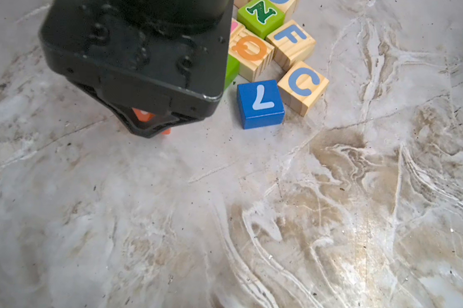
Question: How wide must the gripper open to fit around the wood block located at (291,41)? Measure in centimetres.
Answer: about 3.3 cm

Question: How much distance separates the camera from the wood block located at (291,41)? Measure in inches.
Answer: about 8.9 in

